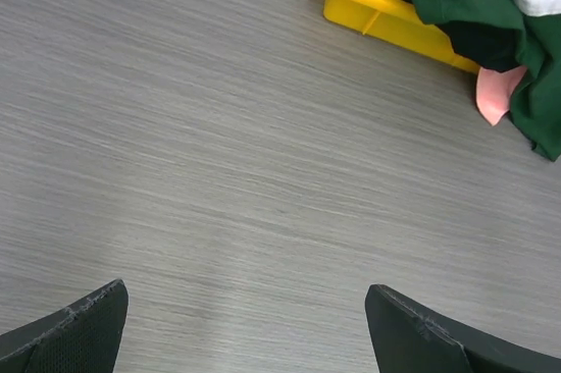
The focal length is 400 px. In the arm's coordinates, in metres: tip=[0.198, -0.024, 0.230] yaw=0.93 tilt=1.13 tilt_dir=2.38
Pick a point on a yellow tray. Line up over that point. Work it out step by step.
Yellow tray: at (384, 16)
Going straight down, the gripper lands at: (189, 320)
Gap right in the picture ≈ 0.191 m
Gap up in the picture ≈ 0.324 m
Picture right, in the arm's axes = (cos(yaw), sin(yaw)) = (cos(0.93), sin(0.93)) = (0.598, 0.802)
Picture up, in the arm's axes = (-sin(yaw), cos(yaw)) = (-0.802, 0.598)
Move = gap right · picture right + gap up · picture up = 0.191 · (0.598, 0.802) + 0.324 · (-0.802, 0.598) = (-0.146, 0.347) m
Target = tip + move = (0.198, -0.024) + (-0.146, 0.347) = (0.052, 0.323) m
Distance to move = √((-0.146)² + 0.347²) = 0.376 m
Already lined up (within 0.02 m)? 0.376 ≥ 0.02, so no
